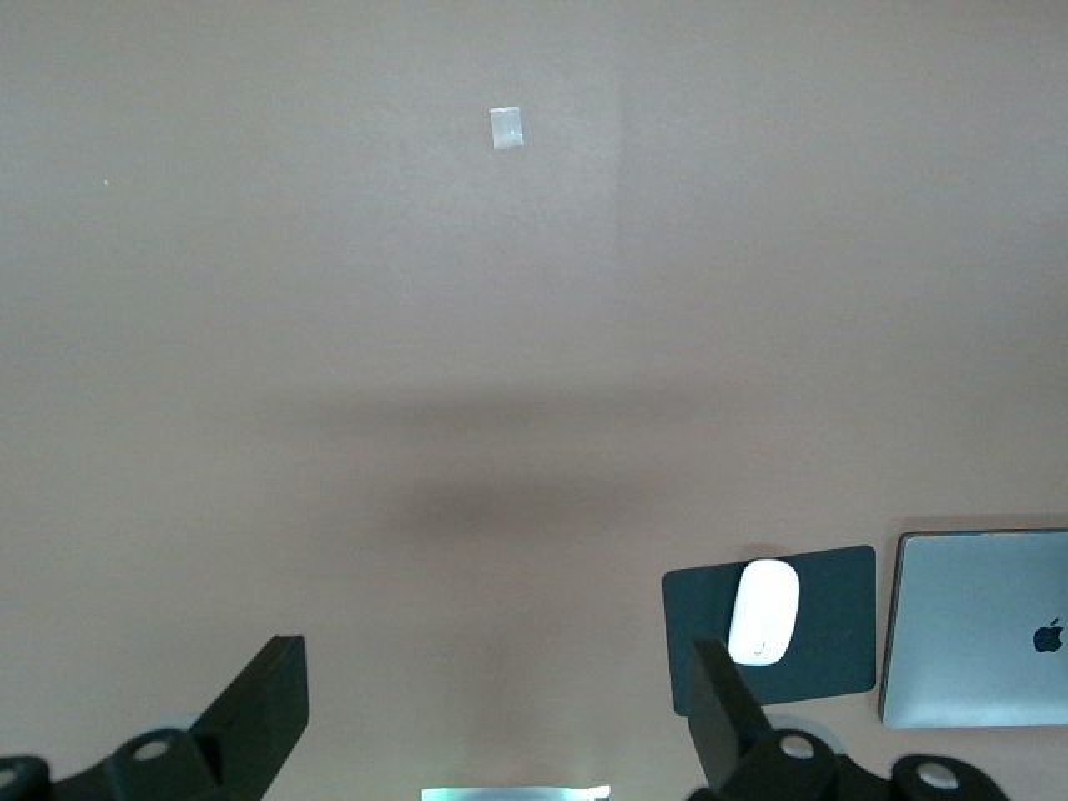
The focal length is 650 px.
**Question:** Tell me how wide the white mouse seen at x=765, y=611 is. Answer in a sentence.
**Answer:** The real width of the white mouse seen at x=765, y=611 is roughly 6.1 centimetres.

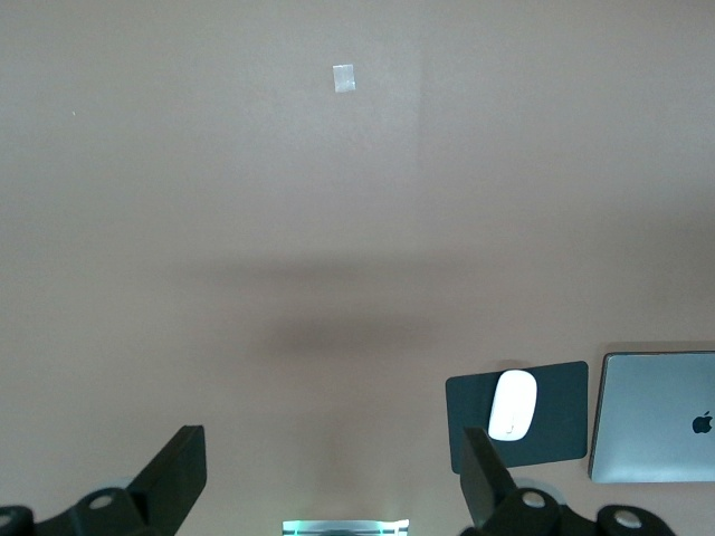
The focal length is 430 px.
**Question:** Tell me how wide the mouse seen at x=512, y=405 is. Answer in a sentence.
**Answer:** The real width of the mouse seen at x=512, y=405 is roughly 6.2 centimetres.

